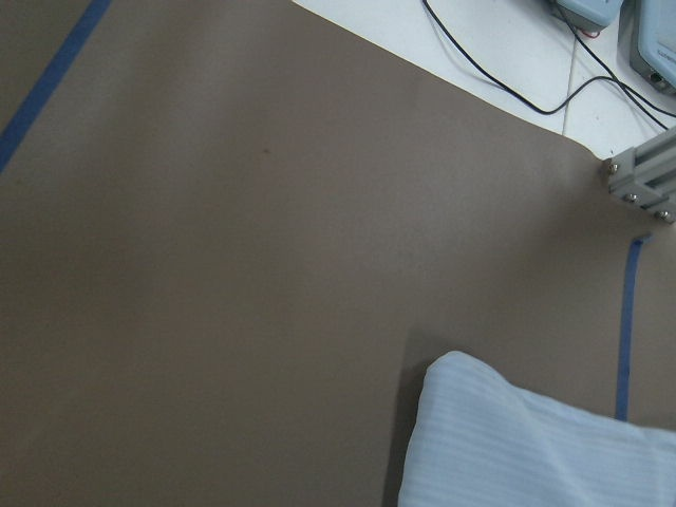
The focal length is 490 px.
### What distance is the spot at pixel column 100, row 227 from the camera at, in millimeters?
250 millimetres

### The spot at pixel column 561, row 361 nearer to the lens than the spot at pixel column 245, row 474? Reply YES or NO.
NO

### Which of the spot at pixel column 48, row 50 and the spot at pixel column 648, row 360 is at the greater distance from the camera?
the spot at pixel column 648, row 360

